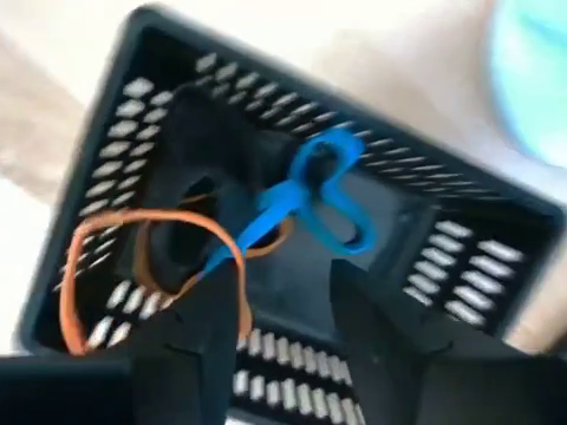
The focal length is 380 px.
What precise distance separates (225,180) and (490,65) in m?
0.128

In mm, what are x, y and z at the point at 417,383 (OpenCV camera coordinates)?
(22, 28, 65)

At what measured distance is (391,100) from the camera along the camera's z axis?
17.1 centimetres

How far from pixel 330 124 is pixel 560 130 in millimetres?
113

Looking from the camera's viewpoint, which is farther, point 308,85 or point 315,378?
point 315,378

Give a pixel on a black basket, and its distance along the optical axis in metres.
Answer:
(444, 224), 0.176 metres

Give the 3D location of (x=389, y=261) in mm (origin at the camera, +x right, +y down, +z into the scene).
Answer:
(49, 23, 185)

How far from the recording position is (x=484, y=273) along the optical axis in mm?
154

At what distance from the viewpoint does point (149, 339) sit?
0.199 ft

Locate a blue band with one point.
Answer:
[317, 188]

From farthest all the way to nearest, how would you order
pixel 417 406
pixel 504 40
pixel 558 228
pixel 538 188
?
pixel 538 188
pixel 504 40
pixel 558 228
pixel 417 406

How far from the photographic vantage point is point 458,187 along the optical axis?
5.69 inches

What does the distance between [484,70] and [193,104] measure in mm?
128

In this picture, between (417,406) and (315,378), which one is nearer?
(417,406)

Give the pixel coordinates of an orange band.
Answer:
(143, 278)

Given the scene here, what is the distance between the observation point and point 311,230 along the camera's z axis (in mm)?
174

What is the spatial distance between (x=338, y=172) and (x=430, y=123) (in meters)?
0.061

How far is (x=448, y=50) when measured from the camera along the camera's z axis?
0.557ft

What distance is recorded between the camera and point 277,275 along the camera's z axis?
0.582 ft

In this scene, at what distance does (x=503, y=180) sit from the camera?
129mm
